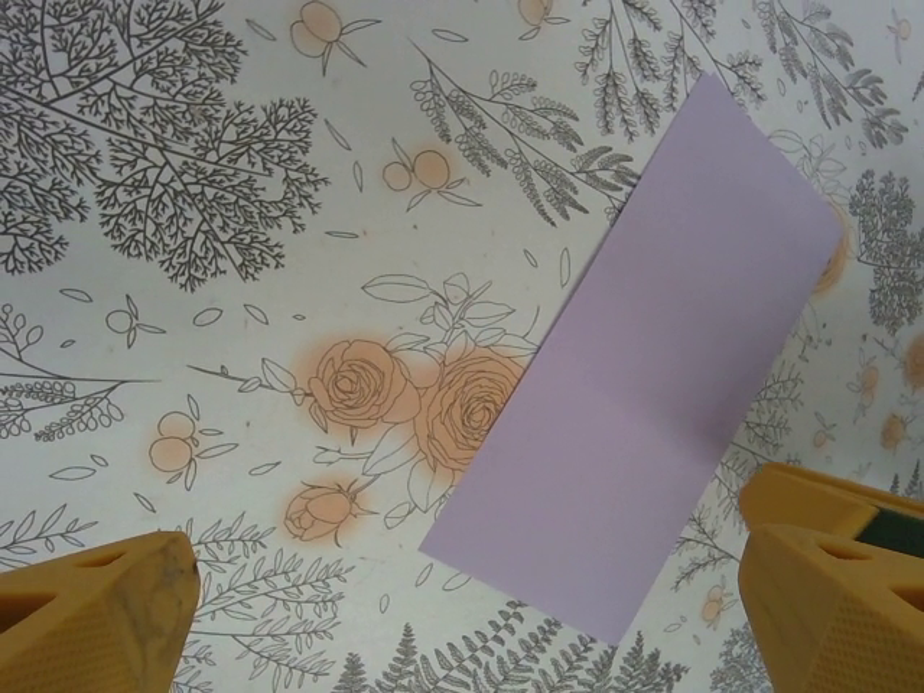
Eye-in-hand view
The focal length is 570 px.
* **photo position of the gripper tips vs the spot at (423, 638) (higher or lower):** Higher.
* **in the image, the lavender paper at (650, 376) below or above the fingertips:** Above.
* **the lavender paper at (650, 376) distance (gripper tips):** 14.2 cm.
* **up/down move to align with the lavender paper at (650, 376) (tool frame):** 3.0 cm down.
